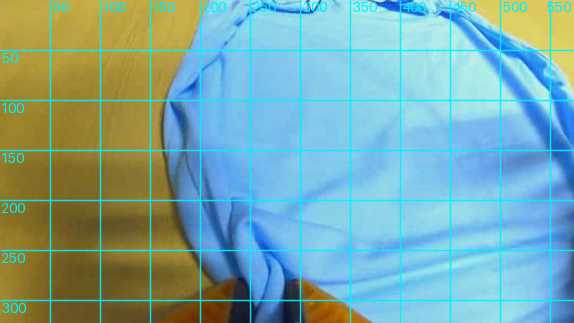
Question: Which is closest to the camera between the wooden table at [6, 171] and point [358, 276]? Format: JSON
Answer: {"result": "point [358, 276]"}

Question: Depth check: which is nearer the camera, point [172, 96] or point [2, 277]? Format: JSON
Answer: {"result": "point [2, 277]"}

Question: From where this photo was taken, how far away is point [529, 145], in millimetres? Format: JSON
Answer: {"result_mm": 204}

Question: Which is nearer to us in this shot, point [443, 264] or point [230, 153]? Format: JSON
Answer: {"result": "point [443, 264]"}

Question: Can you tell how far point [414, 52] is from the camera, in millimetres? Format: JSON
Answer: {"result_mm": 271}

